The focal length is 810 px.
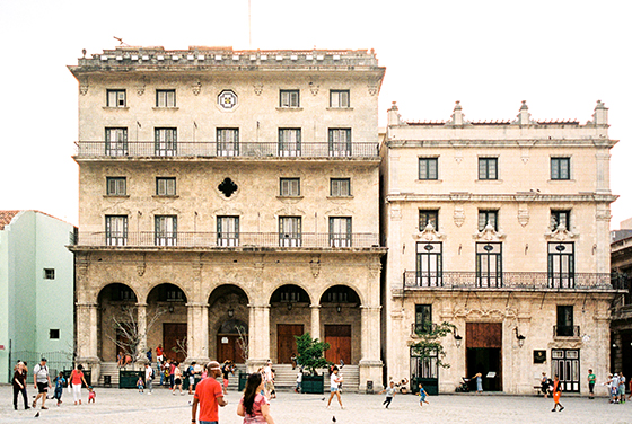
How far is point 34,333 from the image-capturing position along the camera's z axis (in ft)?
173

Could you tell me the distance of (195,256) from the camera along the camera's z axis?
47.5 metres

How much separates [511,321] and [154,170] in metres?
22.8

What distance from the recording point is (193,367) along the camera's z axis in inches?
1559

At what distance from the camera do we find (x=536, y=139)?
47.6 metres

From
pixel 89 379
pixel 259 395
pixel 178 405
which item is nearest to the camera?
pixel 259 395

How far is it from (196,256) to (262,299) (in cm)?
460

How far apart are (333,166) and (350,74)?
560 centimetres

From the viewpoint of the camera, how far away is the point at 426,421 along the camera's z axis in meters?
25.1

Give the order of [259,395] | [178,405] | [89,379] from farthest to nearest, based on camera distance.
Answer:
[89,379] > [178,405] > [259,395]

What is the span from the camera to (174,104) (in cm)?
4924

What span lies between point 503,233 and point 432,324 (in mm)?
6718

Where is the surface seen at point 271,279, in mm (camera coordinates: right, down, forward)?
(-2629, 3957, 47612)

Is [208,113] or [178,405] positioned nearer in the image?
[178,405]

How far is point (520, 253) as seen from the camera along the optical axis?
155 feet

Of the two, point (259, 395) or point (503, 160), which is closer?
point (259, 395)

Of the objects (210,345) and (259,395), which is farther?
(210,345)

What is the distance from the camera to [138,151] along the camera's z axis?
48428mm

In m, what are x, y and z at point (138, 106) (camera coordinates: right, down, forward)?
(-10.75, -6.38, 49.01)

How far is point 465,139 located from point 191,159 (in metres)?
16.1

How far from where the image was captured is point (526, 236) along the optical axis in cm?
4735

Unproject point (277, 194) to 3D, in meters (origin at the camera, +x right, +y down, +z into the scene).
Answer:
(-2.33, -1.04, 48.39)

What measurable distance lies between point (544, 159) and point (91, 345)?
28441 millimetres
